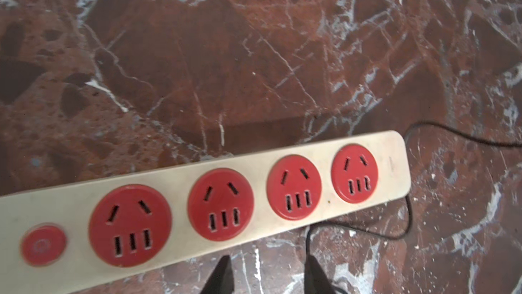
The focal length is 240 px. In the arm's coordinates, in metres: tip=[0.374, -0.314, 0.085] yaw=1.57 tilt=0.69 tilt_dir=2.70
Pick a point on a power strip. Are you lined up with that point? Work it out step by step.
Power strip: at (3, 282)
Going straight down, the gripper lands at: (242, 238)
Offset right in the picture: about -0.104 m
Offset up in the picture: about -0.008 m
Picture right, in the arm's axes = (cos(yaw), sin(yaw)) = (cos(1.57), sin(1.57)) = (0.001, 1.000)
Picture up, in the arm's axes = (-sin(yaw), cos(yaw)) = (-1.000, 0.001)
Move = offset right * picture right + offset up * picture up = -0.104 * (0.001, 1.000) + (-0.008) * (-1.000, 0.001) = (0.008, -0.104) m
New position = tip + move = (0.374, -0.314) + (0.008, -0.104) = (0.382, -0.418) m
Distance to move = sqrt(0.008^2 + (-0.104)^2) = 0.104 m
Lined up (within 0.02 m)? 0.104 >= 0.02, so no
